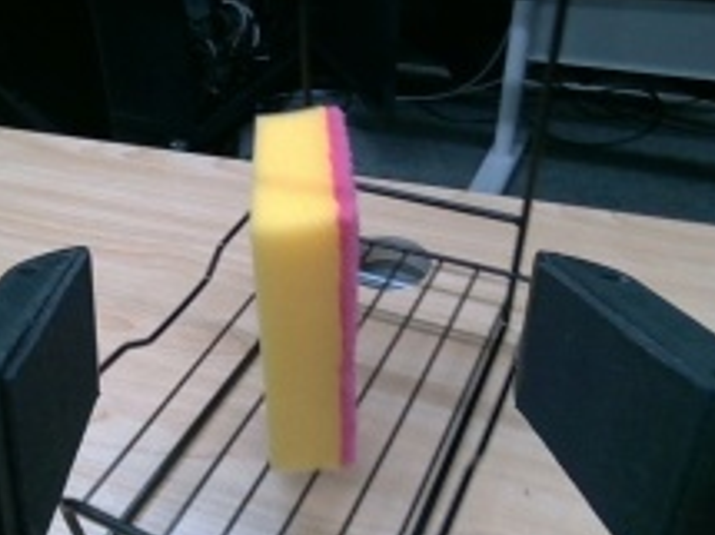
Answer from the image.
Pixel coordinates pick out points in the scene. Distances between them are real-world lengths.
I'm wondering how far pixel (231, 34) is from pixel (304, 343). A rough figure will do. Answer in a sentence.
The segment joining pixel (304, 343) and pixel (231, 34) has a length of 172 cm.
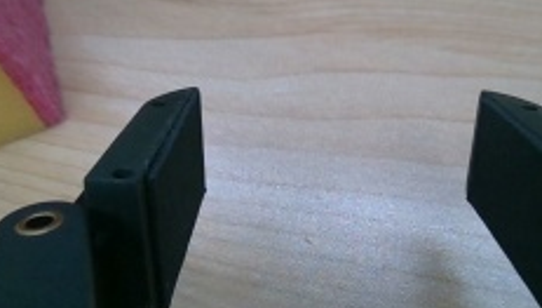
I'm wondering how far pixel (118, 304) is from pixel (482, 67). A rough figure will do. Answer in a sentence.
The segment joining pixel (482, 67) and pixel (118, 304) has a length of 12 cm.
